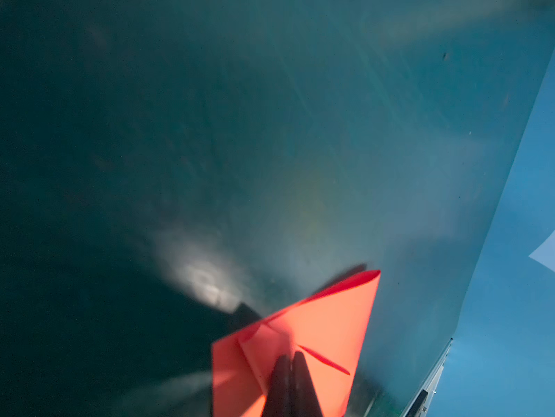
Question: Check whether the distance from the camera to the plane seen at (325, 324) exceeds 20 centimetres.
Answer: no

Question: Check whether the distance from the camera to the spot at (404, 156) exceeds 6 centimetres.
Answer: yes

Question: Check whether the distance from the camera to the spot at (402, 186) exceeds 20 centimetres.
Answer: no

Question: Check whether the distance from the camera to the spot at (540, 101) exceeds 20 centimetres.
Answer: yes

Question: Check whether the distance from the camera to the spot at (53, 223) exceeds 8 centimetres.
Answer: no

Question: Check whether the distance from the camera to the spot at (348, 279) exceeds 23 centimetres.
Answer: no

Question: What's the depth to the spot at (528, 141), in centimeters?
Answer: 41.9

